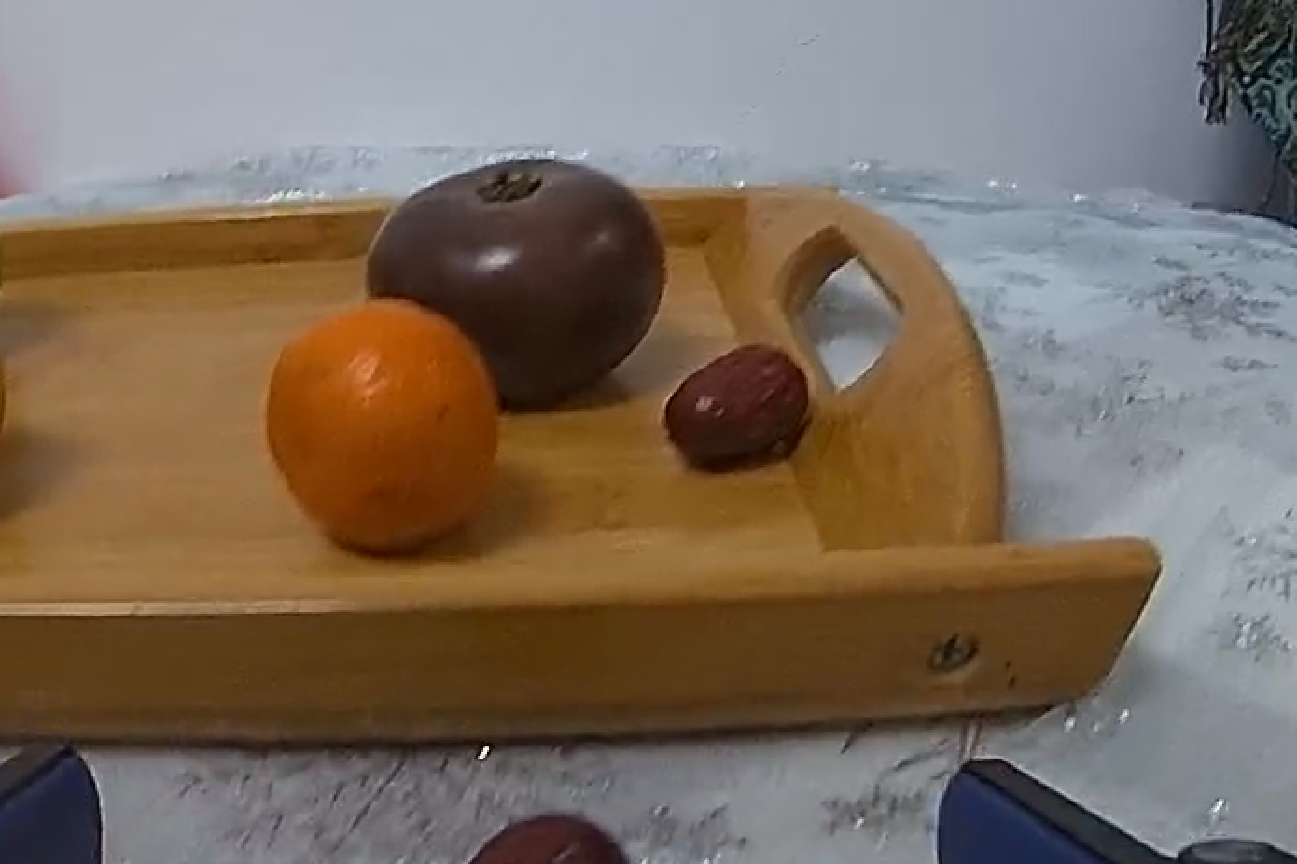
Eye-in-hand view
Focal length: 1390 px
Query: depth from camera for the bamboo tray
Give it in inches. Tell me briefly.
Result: Roughly 7.6in.
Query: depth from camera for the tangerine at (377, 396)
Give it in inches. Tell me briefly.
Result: Roughly 8.9in.
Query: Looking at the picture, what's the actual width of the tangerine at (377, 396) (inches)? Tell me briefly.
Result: It's about 1.5in across.
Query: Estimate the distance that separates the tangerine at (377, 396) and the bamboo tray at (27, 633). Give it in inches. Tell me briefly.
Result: Somewhere around 2.7in.
